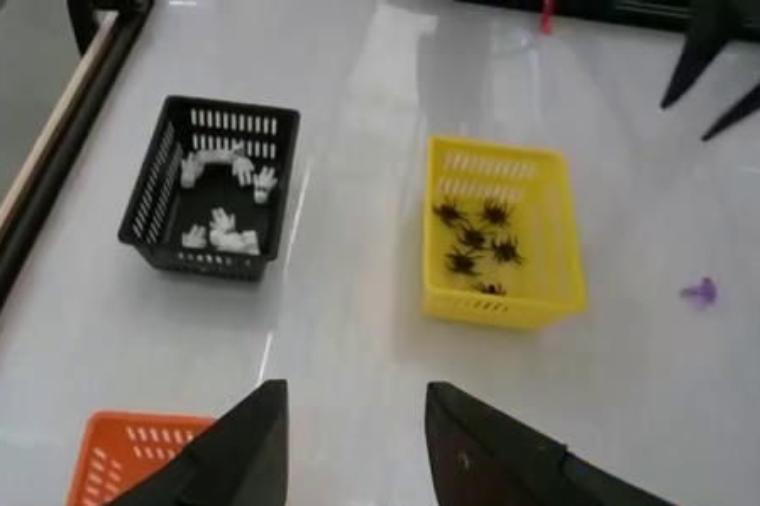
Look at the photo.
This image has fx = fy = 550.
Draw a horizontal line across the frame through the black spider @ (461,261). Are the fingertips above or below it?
In the frame, the fingertips are below the black spider @ (461,261).
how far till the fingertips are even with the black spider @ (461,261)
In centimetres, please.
About 34.1cm, forward only.
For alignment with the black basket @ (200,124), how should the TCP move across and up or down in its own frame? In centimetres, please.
It's 10.6cm to the left and 4.5cm up.
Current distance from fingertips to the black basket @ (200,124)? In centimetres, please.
It's 41.7cm.
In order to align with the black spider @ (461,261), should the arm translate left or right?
Right.
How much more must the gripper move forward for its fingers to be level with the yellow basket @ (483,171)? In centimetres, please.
Roughly 38.1cm ahead of the tips.
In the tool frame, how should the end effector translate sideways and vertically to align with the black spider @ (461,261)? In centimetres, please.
Go 11.3cm to the right and 6.0cm down.
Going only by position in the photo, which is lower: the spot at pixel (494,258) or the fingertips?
In the photo, the fingertips appear lower than the spot at pixel (494,258).
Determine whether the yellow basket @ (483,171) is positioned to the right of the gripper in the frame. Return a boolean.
true
